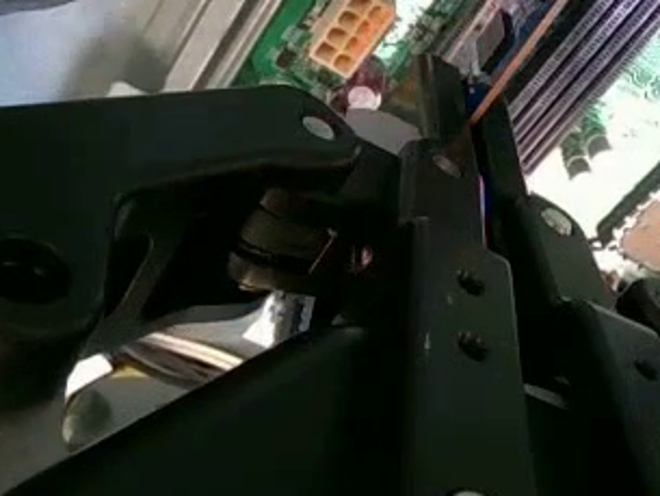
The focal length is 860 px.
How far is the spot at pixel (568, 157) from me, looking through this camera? Approx. 0.196 m
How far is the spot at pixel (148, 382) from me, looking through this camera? Approx. 0.266 m
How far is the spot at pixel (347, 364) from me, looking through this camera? Approx. 0.085 m
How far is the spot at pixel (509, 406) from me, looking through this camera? Approx. 0.077 m
